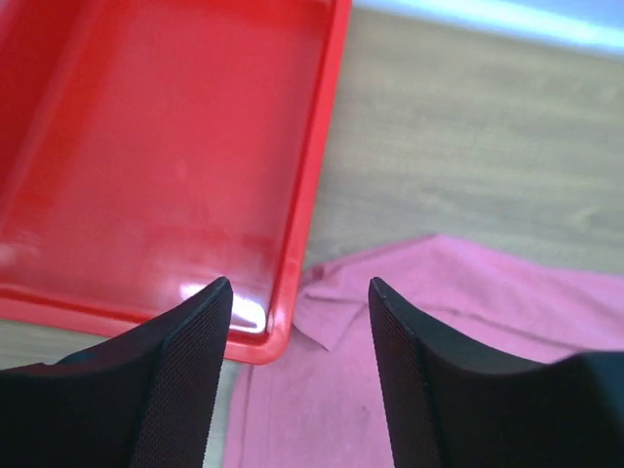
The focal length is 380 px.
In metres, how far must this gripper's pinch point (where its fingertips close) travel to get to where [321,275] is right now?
0.198

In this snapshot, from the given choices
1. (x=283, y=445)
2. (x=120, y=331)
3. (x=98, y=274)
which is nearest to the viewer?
(x=120, y=331)

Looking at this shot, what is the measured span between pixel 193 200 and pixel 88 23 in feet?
0.780

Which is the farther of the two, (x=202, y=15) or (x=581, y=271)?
(x=202, y=15)

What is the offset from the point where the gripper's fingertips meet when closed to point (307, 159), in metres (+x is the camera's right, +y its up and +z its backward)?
(0.001, 0.082, -0.157)

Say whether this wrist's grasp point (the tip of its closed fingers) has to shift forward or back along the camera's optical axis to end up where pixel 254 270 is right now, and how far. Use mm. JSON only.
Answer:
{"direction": "forward", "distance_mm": 205}

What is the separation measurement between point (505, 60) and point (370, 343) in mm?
377

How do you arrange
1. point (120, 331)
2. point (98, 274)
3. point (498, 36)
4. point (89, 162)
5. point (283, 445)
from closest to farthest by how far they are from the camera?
point (120, 331), point (283, 445), point (98, 274), point (89, 162), point (498, 36)

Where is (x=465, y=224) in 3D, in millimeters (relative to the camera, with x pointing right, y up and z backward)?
(155, 14, -392)

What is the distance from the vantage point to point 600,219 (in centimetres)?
41.0

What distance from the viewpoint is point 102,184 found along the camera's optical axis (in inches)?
14.21

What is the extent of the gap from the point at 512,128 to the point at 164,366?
46.0 centimetres

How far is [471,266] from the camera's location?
372 mm

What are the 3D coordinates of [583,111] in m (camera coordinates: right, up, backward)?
(0.320, 0.151, -0.449)

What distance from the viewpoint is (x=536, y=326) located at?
0.367 m

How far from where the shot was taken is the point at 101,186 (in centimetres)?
36.0

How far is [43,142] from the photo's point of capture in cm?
36.6

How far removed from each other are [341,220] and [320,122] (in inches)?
4.03

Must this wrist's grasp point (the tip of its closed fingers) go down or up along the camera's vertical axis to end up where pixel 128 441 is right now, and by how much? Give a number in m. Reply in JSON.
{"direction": "down", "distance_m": 0.018}

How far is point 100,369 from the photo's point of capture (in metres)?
0.064

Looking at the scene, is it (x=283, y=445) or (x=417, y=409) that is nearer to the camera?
(x=417, y=409)

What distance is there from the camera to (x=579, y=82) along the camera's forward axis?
462 mm

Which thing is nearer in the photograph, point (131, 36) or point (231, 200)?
point (231, 200)

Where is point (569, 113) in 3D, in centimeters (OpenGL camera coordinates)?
(30.2, 14.8, -44.6)

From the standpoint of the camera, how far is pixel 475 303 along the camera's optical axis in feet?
1.205

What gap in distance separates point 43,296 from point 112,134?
16.5cm

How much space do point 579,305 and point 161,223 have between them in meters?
0.416
